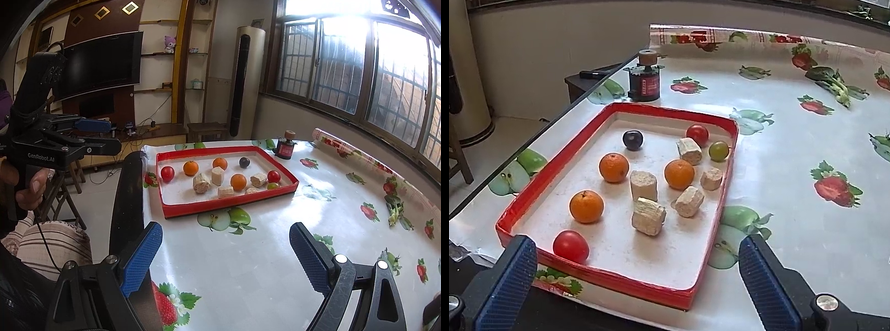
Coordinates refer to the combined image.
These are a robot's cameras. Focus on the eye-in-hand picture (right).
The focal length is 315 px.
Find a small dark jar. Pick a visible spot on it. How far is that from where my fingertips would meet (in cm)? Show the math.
Where the fingertips would meet: pixel (636, 236), depth ~ 13.1 cm
Small dark jar: pixel (644, 82), depth ~ 56.4 cm
Forward = object depth - fingertip depth = 56.4 - 13.1 = 43.3 cm
Right of the fingertips ~ 1.4 cm
Down from the fingertips ~ -16.6 cm
Distance = sqrt(forward**2 + right**2 + down**2) = sqrt(43.3**2 + 1.4**2 + (-16.6)**2) = 46.4 cm
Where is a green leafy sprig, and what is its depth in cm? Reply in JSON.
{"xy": [836, 83], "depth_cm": 59.9}
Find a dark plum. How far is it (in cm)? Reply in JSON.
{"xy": [633, 139], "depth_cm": 43.4}
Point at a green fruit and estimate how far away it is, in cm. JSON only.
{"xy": [717, 151], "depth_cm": 40.8}
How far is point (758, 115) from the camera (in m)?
0.523
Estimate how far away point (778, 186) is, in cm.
36.7
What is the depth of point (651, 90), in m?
0.574
